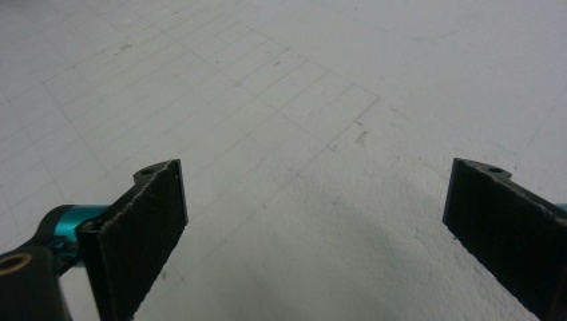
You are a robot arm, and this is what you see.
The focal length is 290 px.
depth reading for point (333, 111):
17.0 centimetres
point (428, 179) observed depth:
14.0 centimetres
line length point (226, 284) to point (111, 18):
26.4 centimetres
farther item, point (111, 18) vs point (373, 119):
point (111, 18)
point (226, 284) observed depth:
11.9 centimetres
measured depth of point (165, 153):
16.2 centimetres
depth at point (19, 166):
16.7 centimetres
